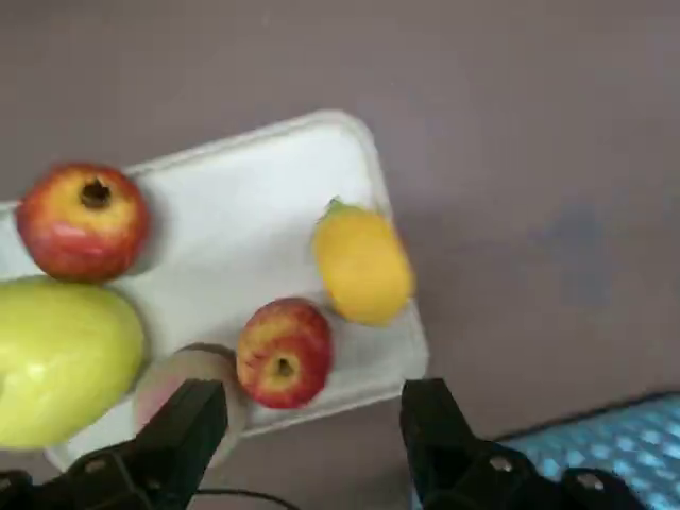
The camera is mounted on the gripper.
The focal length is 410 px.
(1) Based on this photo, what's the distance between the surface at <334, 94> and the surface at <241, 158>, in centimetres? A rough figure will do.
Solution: approx. 8 centimetres
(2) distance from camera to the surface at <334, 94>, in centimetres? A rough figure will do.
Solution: approx. 30 centimetres
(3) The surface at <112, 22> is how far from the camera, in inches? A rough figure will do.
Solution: approx. 12 inches
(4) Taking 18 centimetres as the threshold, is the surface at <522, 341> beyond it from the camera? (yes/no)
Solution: yes
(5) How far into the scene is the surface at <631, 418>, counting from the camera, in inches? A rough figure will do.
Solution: approx. 13 inches
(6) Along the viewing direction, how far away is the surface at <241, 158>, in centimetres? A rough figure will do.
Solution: approx. 31 centimetres
